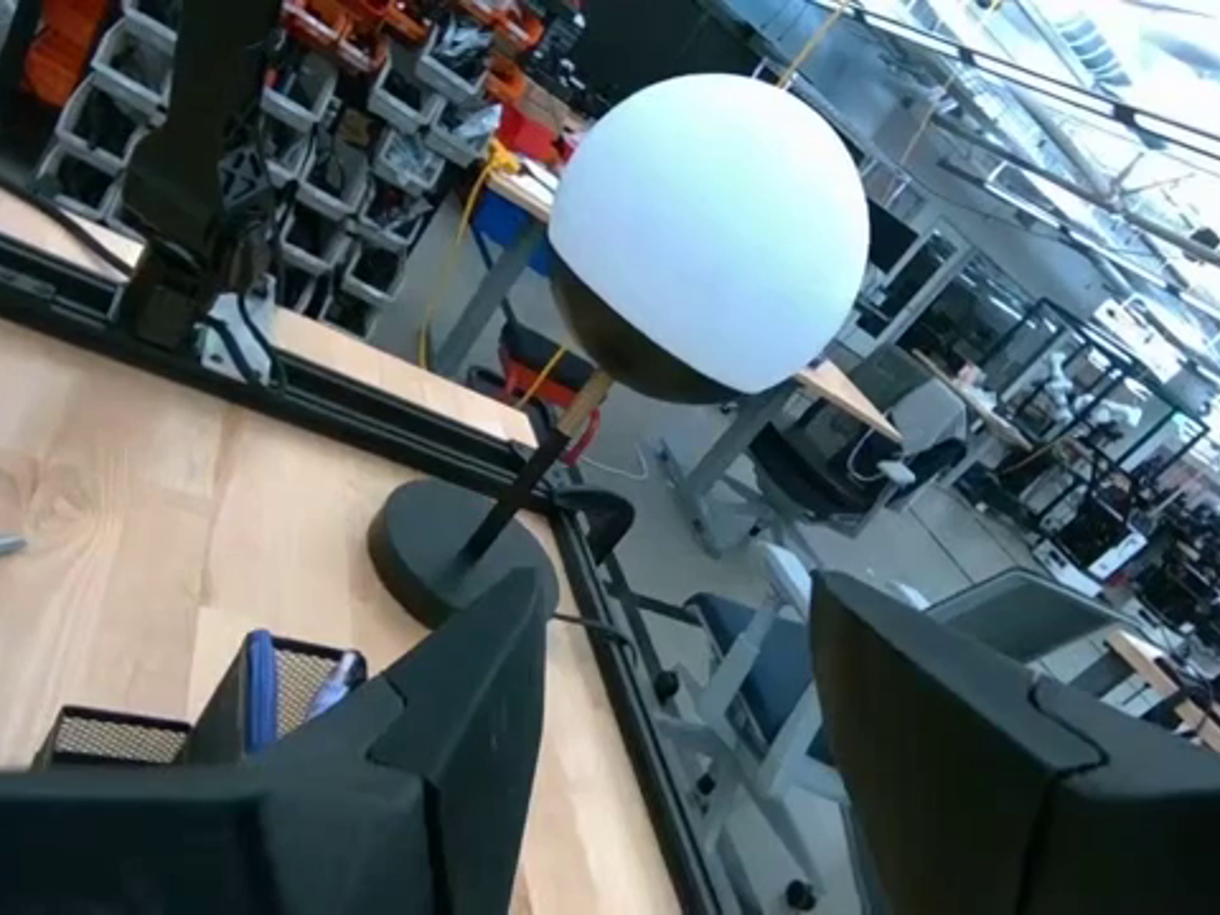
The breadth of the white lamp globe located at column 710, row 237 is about 19 cm.
